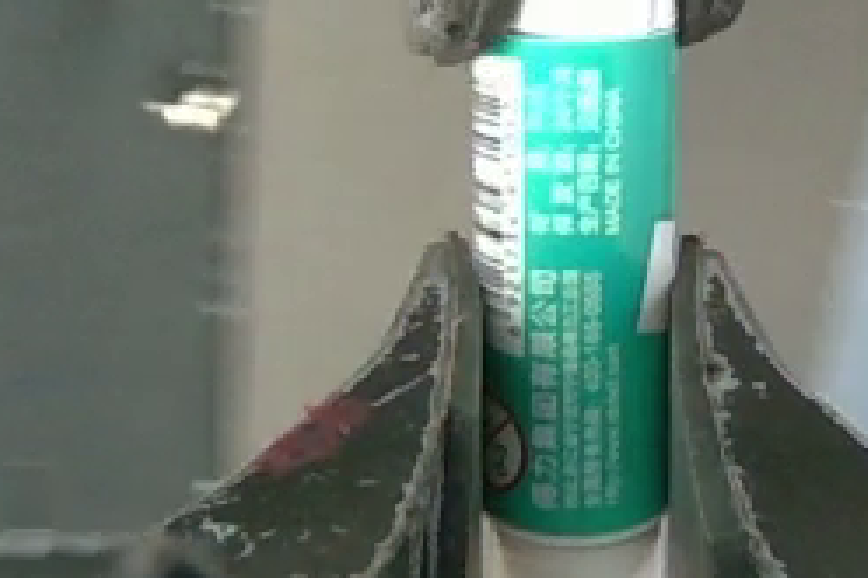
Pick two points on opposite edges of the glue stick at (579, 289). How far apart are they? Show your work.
True size ≈ 1.7 cm
Edges: (481, 289), (670, 289)
Size in pixels = 670 - 481 = 189 px
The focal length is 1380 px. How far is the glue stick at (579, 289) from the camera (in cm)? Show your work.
Distance = focal length · true size / size in pixels = 1380 · 1.7 / 189 = 12.4 cm
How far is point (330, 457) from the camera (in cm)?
8.9
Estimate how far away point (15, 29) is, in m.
0.422
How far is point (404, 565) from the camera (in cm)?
7.0
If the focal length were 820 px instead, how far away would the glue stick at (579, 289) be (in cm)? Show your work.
Distance = focal length · true size / size in pixels = 820 · 1.7 / 189 = 7.4 cm
